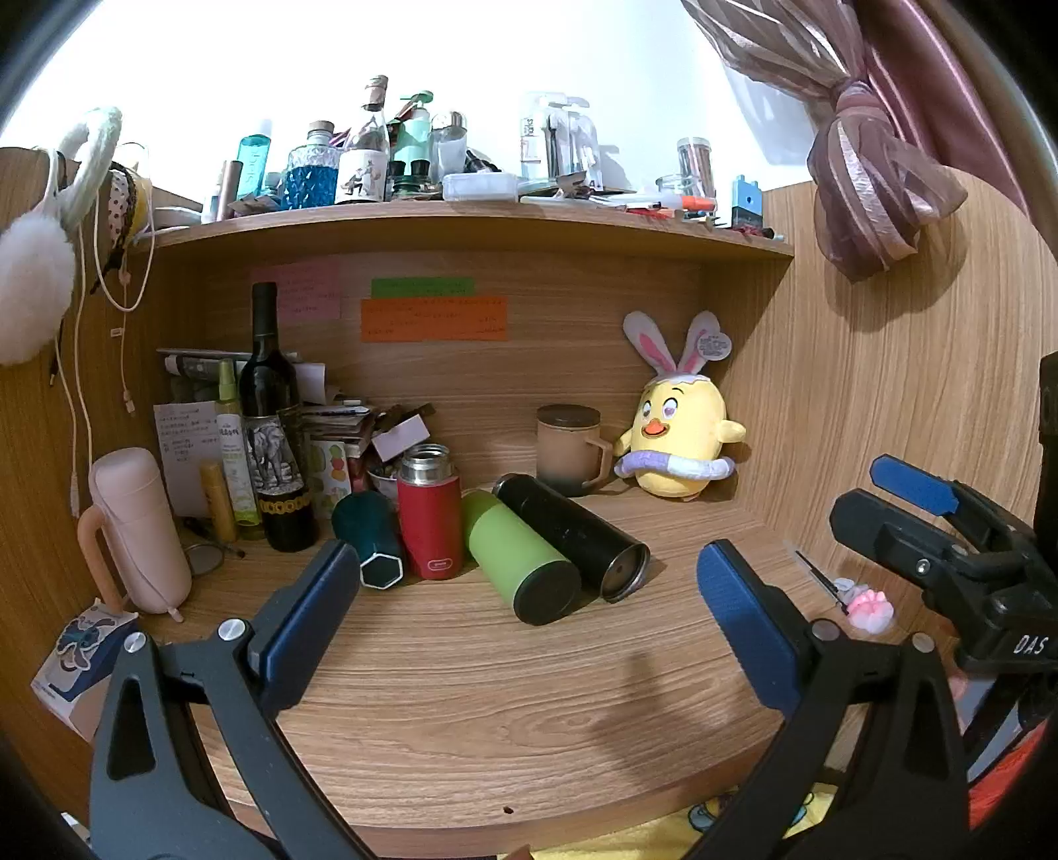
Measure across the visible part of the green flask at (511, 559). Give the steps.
Physical size ≈ 6.2 cm
Edges: (491, 583), (536, 531)
Size in the image = √((536 - 491)² + (583 - 531)²) = 69 px
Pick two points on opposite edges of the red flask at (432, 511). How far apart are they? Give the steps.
Physical size ≈ 6.1 cm
Edges: (398, 514), (461, 509)
Size in the image = √((461 - 398)² + (514 - 509)²) = 63 px
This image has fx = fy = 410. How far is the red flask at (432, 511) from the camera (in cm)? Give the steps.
Distance = focal length · physical size / size in the image = 410 · 6.1 / 63 = 39.7 cm
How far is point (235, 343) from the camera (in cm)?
48.6
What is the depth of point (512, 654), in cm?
29.1
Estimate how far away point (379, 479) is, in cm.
49.7
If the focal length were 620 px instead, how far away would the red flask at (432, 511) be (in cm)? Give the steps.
Distance = focal length · physical size / size in the image = 620 · 6.1 / 63 = 60.0 cm
